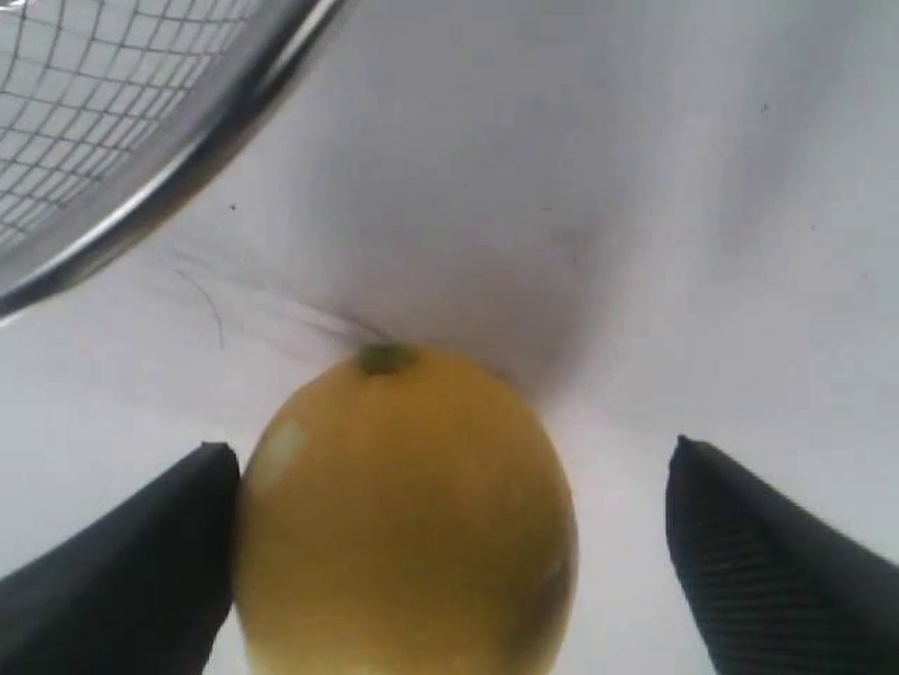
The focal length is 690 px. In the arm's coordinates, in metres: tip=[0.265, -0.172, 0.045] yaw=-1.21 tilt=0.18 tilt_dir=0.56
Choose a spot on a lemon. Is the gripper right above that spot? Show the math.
Lemon: at (409, 522)
Going straight down, the gripper lands at: (456, 491)
Offset right in the picture ≈ -0.006 m
Offset up in the picture ≈ 0.007 m, after correcting for the viewing angle (in raw pixels, the point is below the landing spot)
Picture right, in the arm's axes = (cos(yaw), sin(yaw)) = (cos(-1.21), sin(-1.21)) = (0.353, -0.936)
Picture up, in the arm's axes = (-sin(yaw), cos(yaw)) = (0.936, 0.353)
Move = offset right × picture right + offset up × picture up = -0.006 × (0.353, -0.936) + 0.007 × (0.936, 0.353) = (0.004, 0.008) m
New position = tip + move = (0.265, -0.172) + (0.004, 0.008) = (0.269, -0.164) m
Distance to move = √(0.004² + 0.008²) = 0.009 m
Lined up (within 0.02 m)? 0.009 < 0.02, so yes
